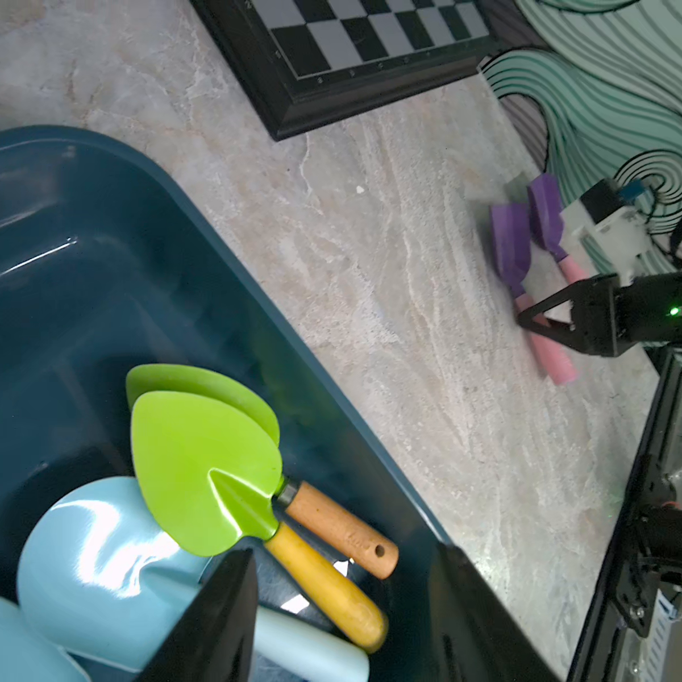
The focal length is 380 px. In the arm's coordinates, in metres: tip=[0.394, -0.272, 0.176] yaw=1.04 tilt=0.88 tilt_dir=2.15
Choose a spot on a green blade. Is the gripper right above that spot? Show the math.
Green blade: pixel (206, 458)
Spot straight below the gripper: (221, 509)
Offset right in the picture ≈ -0.012 m
Offset up in the picture ≈ 0.027 m
Picture right, in the arm's axes = (cos(yaw), sin(yaw)) = (cos(1.04), sin(1.04)) = (0.506, 0.862)
Picture up, in the arm's axes = (-sin(yaw), cos(yaw)) = (-0.862, 0.506)
Move = offset right · picture right + offset up · picture up = -0.012 · (0.506, 0.862) + 0.027 · (-0.862, 0.506) = (-0.029, 0.003) m
Goal = tip + move = (0.394, -0.272) + (-0.029, 0.003) = (0.365, -0.269) m
Length of the move = √((-0.029)² + 0.003²) = 0.029 m
Lined up (within 0.02 m)? 0.029 ≥ 0.02, so no
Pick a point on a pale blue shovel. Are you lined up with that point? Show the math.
Pale blue shovel: pixel (107, 578)
Spot straight below the gripper: (221, 509)
Offset right in the picture ≈ -0.053 m
Offset up in the picture ≈ -0.028 m
Picture right, in the arm's axes = (cos(yaw), sin(yaw)) = (cos(1.04), sin(1.04)) = (0.506, 0.862)
Picture up, in the arm's axes = (-sin(yaw), cos(yaw)) = (-0.862, 0.506)
Move = offset right · picture right + offset up · picture up = -0.053 · (0.506, 0.862) + (-0.028) · (-0.862, 0.506) = (-0.003, -0.060) m
Goal = tip + move = (0.394, -0.272) + (-0.003, -0.060) = (0.391, -0.332) m
Length of the move = √((-0.003)² + (-0.060)²) = 0.060 m
Lined up (within 0.02 m)? 0.060 ≥ 0.02, so no
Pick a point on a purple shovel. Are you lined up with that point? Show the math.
Purple shovel: pixel (509, 216)
Spot straight below the gripper: (221, 509)
Offset right in the picture ≈ 0.290 m
Offset up in the picture ≈ 0.272 m
Picture right, in the arm's axes = (cos(yaw), sin(yaw)) = (cos(1.04), sin(1.04)) = (0.506, 0.862)
Picture up, in the arm's axes = (-sin(yaw), cos(yaw)) = (-0.862, 0.506)
Move = offset right · picture right + offset up · picture up = 0.290 · (0.506, 0.862) + 0.272 · (-0.862, 0.506) = (-0.088, 0.388) m
Goal = tip + move = (0.394, -0.272) + (-0.088, 0.388) = (0.306, 0.116) m
Length of the move = √((-0.088)² + 0.388²) = 0.398 m
Lined up (within 0.02 m)? 0.398 ≥ 0.02, so no
